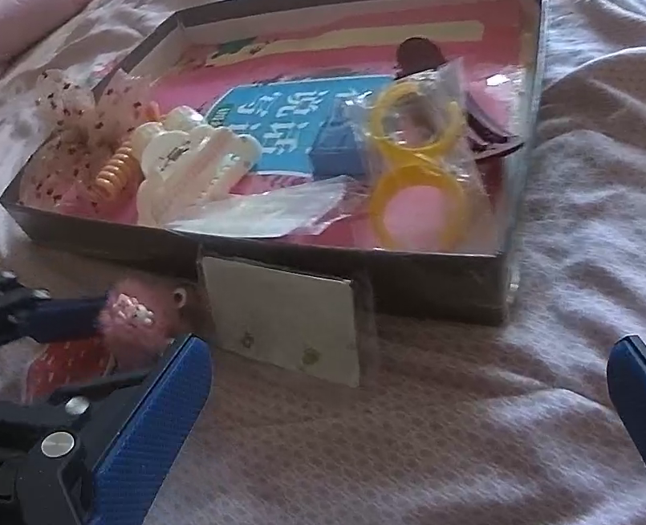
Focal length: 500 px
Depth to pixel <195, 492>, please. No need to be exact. Measured from the camera, pixel <195, 492> is 16 cm away.
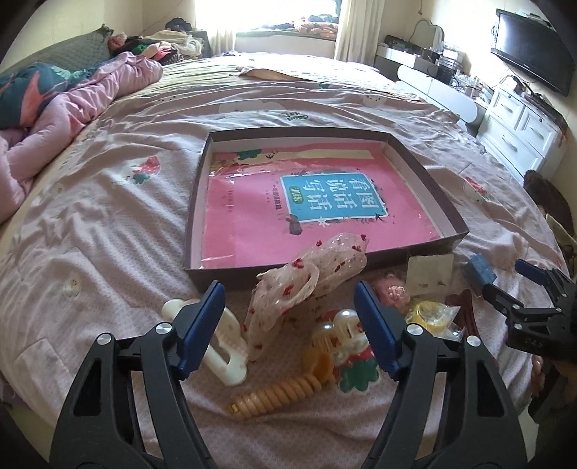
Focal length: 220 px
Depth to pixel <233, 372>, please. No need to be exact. Measured from the camera, pixel <233, 372> is 12 cm away.
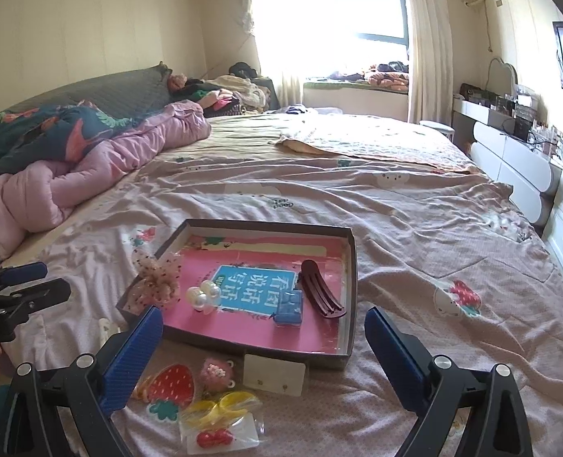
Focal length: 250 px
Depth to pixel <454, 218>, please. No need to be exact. Measured from the camera, pixel <454, 218> is 45 cm away.
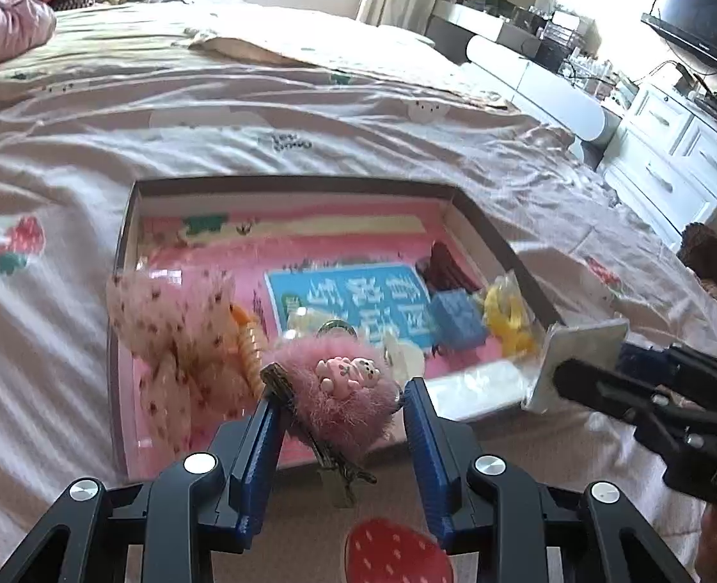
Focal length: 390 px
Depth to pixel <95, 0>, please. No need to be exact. Measured from the camera, pixel <95, 0> is 123 cm away.
